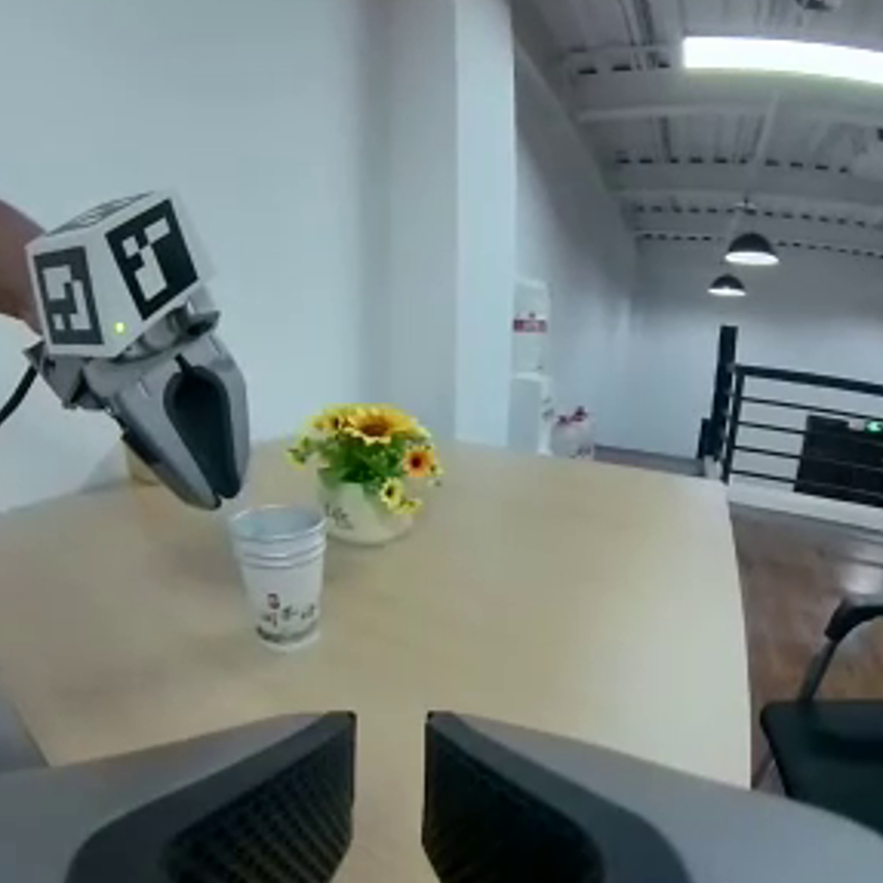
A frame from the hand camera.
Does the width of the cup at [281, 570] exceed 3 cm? yes
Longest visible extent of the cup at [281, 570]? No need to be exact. about 11 cm
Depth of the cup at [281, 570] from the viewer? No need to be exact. about 34 cm
